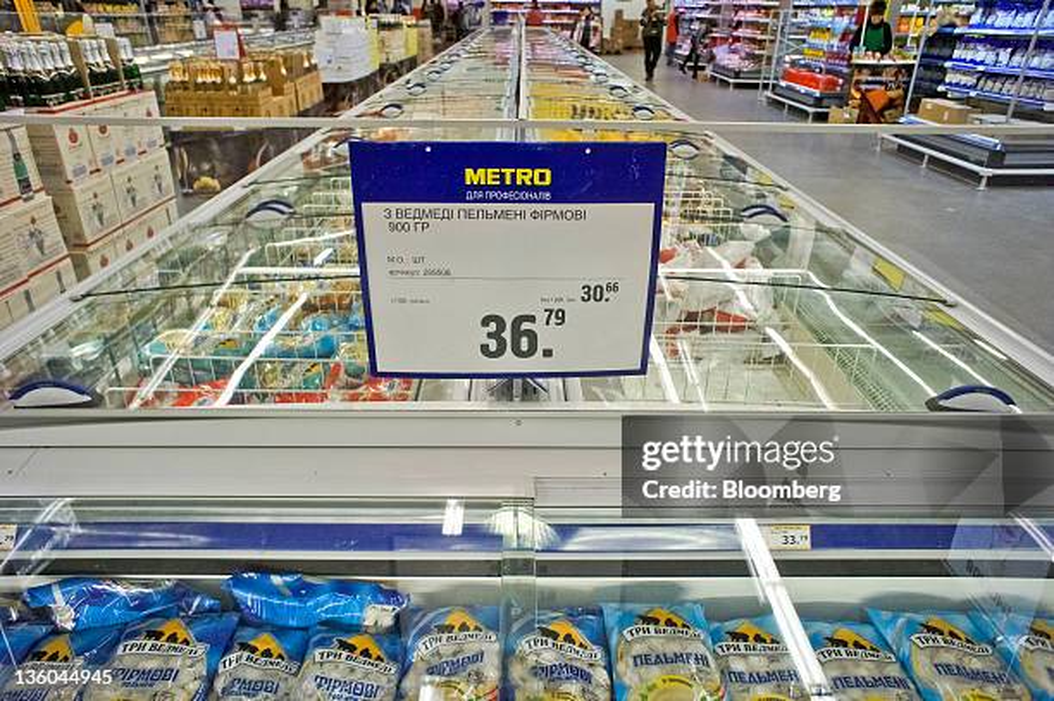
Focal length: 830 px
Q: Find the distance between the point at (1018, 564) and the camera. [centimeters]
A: 105.9 cm
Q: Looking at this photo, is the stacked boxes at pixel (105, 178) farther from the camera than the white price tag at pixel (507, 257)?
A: Yes
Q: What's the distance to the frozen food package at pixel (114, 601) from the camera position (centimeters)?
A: 107.7 cm
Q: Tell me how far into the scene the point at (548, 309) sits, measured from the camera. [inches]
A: 38.7 in
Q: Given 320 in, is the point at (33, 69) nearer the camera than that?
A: Yes
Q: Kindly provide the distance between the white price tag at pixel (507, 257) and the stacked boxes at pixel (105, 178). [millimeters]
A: 3237 mm
